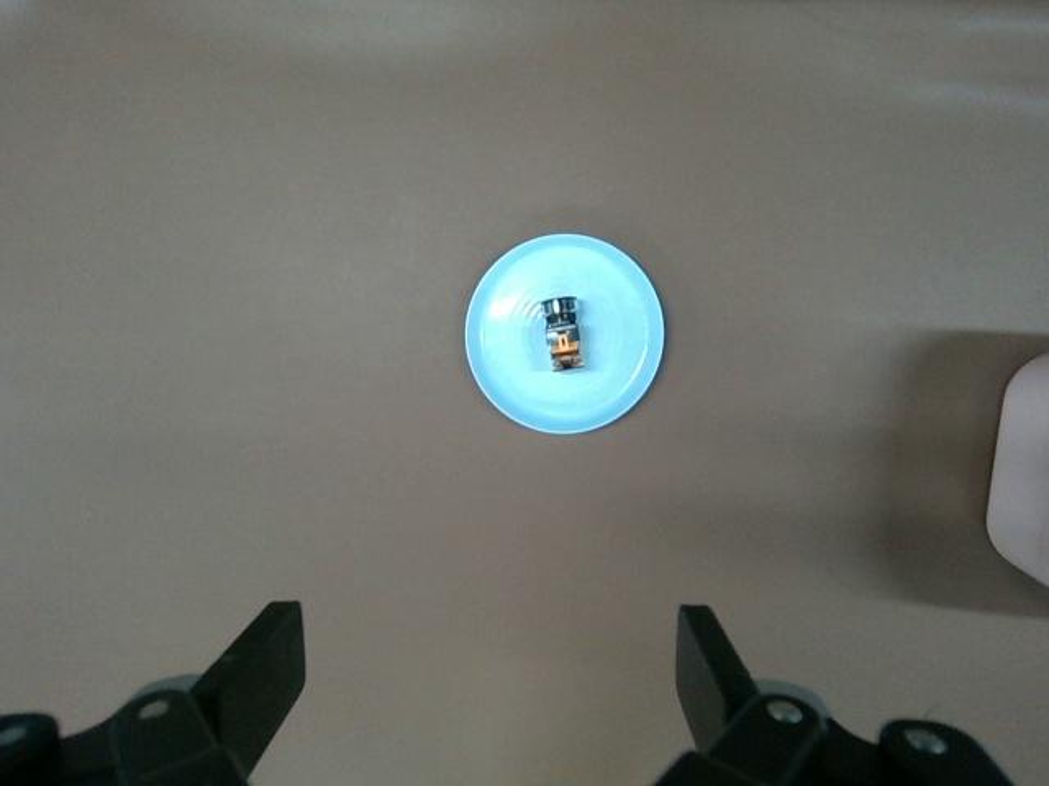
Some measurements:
The estimated width of the light blue plate at 584,269 is 185 millimetres.
